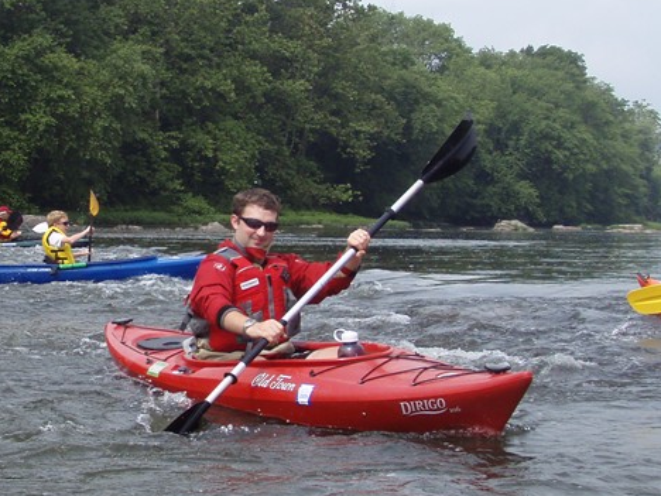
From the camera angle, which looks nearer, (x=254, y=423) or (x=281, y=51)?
(x=254, y=423)

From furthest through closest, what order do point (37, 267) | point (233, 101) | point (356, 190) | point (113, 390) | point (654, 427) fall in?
point (356, 190)
point (233, 101)
point (37, 267)
point (113, 390)
point (654, 427)

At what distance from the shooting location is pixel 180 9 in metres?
41.3

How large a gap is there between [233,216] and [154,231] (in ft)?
87.6

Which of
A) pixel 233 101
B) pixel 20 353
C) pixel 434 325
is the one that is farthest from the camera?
pixel 233 101

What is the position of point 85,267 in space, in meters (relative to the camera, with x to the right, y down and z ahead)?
(-3.28, 0.26, 14.87)

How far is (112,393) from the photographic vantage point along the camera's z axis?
718 centimetres

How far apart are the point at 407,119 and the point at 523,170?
42.2 feet

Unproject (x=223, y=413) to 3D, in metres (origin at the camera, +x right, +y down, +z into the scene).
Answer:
(-0.62, 0.96, 6.50)

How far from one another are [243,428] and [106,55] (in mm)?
32325

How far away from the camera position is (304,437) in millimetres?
5957

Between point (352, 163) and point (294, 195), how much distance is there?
6.36m

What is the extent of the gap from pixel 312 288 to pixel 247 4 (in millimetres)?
40508

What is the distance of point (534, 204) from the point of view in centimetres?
5919

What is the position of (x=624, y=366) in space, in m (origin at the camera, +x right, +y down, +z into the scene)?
(2.21, 0.89, 8.39)

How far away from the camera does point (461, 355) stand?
886 cm

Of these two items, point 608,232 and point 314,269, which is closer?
point 314,269

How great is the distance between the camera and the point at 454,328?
10.7 meters

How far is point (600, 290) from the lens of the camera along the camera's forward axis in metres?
15.0

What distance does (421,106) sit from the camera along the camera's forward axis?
50898 millimetres

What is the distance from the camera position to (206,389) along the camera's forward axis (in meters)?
6.63

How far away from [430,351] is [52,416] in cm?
364

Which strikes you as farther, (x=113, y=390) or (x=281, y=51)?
(x=281, y=51)
